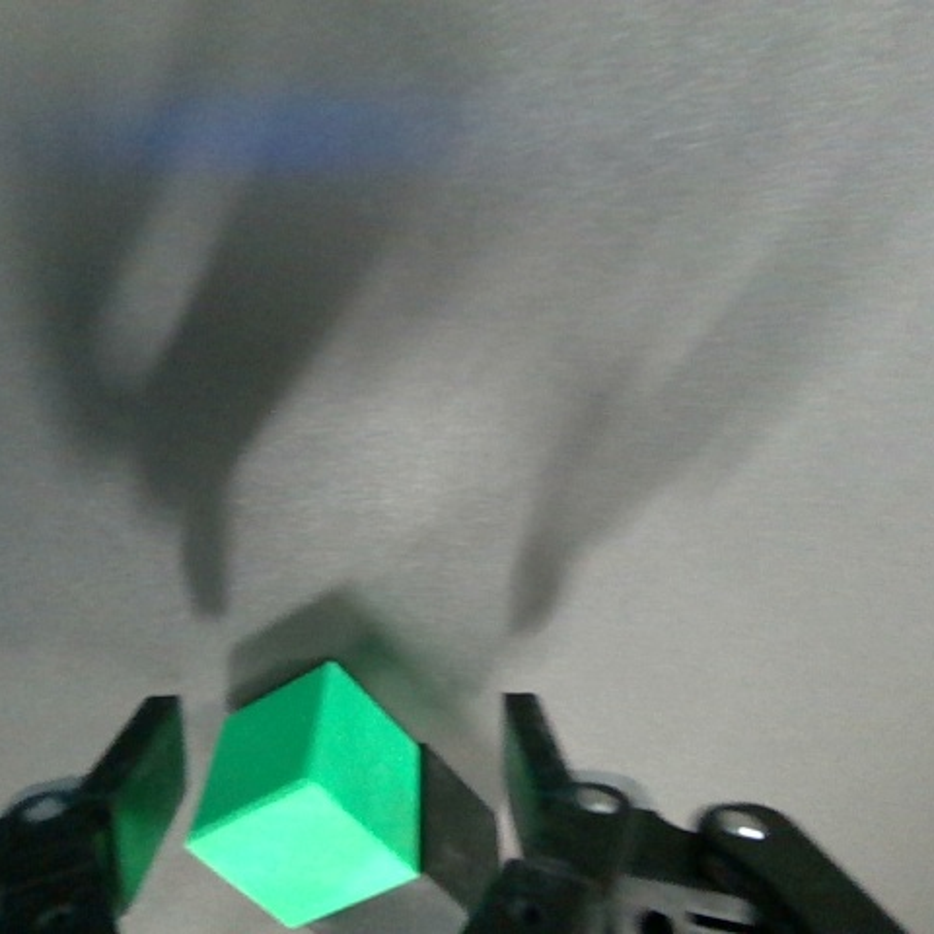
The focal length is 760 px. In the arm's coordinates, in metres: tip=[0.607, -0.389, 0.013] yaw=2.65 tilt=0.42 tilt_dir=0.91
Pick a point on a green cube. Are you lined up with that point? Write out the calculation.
Green cube: at (310, 808)
Spot straight below the gripper: (344, 760)
Error right in the image ~ -0.004 m
Error up in the image ~ 0.006 m (measured parallel to the ground, though from here the point appears below the landing spot)
Image right, in the arm's axes = (cos(yaw), sin(yaw)) = (cos(2.65), sin(2.65)) = (-0.882, 0.472)
Image up, in the arm's axes = (-sin(yaw), cos(yaw)) = (-0.472, -0.882)
Move = error right * image right + error up * image up = -0.004 * (-0.882, 0.472) + 0.006 * (-0.472, -0.882) = (0.001, -0.007) m
New position = tip + move = (0.607, -0.389) + (0.001, -0.007) = (0.608, -0.396) m
Distance to move = sqrt(0.001**2 + (-0.007)**2) = 0.007 m
Lined up (within 0.02 m)? 0.007 < 0.02, so yes
